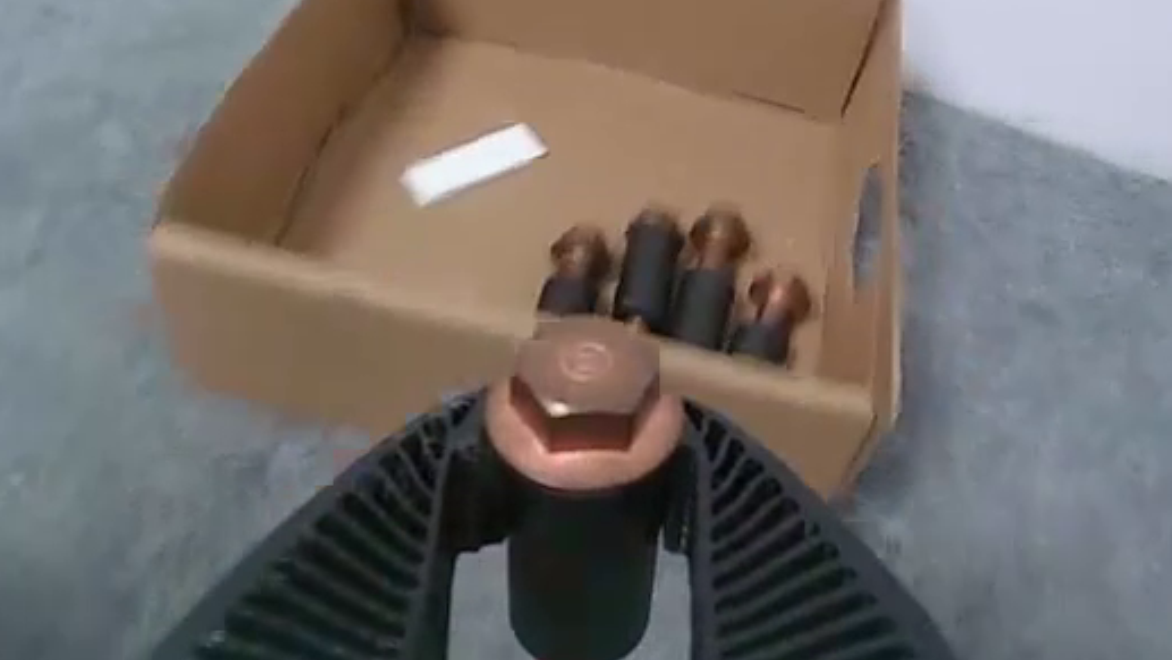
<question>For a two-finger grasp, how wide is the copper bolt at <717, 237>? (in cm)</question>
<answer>2.0</answer>
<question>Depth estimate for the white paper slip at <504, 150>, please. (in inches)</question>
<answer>14.9</answer>
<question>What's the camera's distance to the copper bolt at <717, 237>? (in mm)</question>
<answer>345</answer>
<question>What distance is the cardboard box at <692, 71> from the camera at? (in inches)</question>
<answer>16.3</answer>
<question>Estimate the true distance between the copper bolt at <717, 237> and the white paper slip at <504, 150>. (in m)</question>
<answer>0.089</answer>
